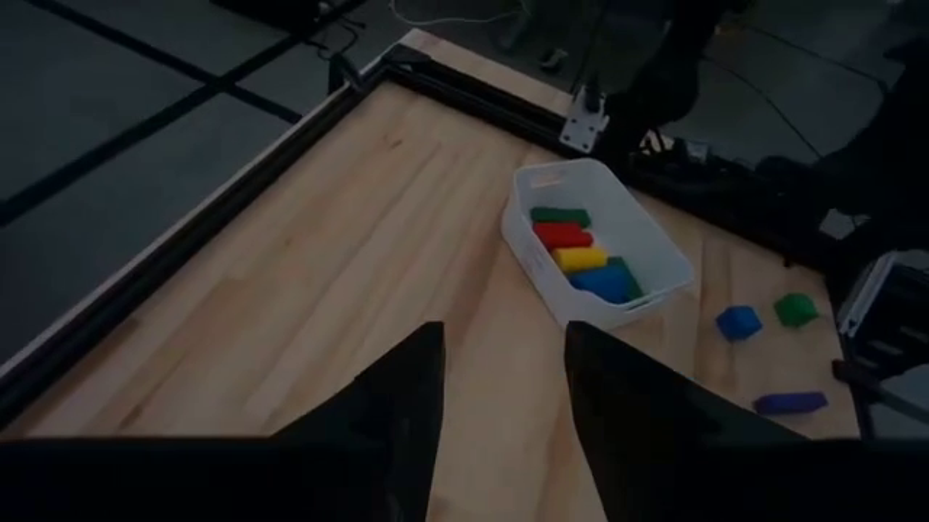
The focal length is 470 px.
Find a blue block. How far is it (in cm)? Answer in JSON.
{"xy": [736, 321], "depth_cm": 55.1}
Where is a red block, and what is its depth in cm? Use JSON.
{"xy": [559, 234], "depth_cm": 56.7}
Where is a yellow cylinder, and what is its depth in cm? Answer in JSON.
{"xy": [575, 260], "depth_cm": 53.6}
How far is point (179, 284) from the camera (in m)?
0.44
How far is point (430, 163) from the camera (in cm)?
63.4
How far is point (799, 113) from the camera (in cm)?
323.8
